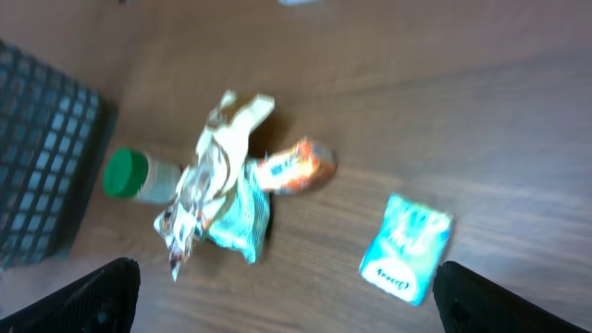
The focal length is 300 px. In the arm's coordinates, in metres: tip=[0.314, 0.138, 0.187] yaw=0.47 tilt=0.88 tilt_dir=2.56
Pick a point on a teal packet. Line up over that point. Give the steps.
Teal packet: pixel (401, 257)
Going straight down, the gripper lands at: (405, 267)
Offset right in the image: about -0.001 m
Offset up in the image: about 0.007 m
Image right, in the arm's axes = (cos(yaw), sin(yaw)) = (cos(0.47), sin(0.47)) = (0.892, 0.453)
Image up, in the arm's axes = (-sin(yaw), cos(yaw)) = (-0.453, 0.892)
Move = offset right * image right + offset up * image up = -0.001 * (0.892, 0.453) + 0.007 * (-0.453, 0.892) = (-0.004, 0.006) m
New position = tip + move = (0.314, 0.138) + (-0.004, 0.006) = (0.310, 0.144) m
Distance to move = sqrt((-0.004)^2 + 0.006^2) = 0.007 m
Lined up to begin with (within 0.02 m)? 0.007 < 0.02, so yes
